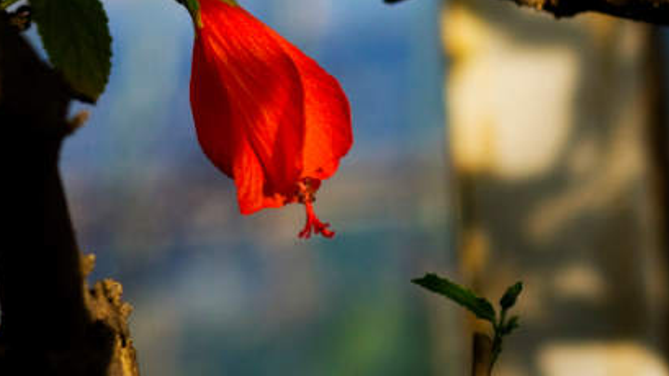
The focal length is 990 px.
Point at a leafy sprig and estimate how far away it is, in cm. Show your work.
Position in the image: (478, 306)
Edge pixels: (426, 275), (517, 327)
Size in the image = √((517 - 426)² + (327 - 275)²) = 105 px
Real size ≈ 2.1 cm
Depth = focal length · real size / size in the image = 990 · 2.1 / 105 = 19.8 cm
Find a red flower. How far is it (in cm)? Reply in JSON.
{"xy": [262, 108], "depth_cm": 19.2}
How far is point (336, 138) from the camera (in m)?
0.197
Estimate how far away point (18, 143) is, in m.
0.138
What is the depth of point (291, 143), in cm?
19.3
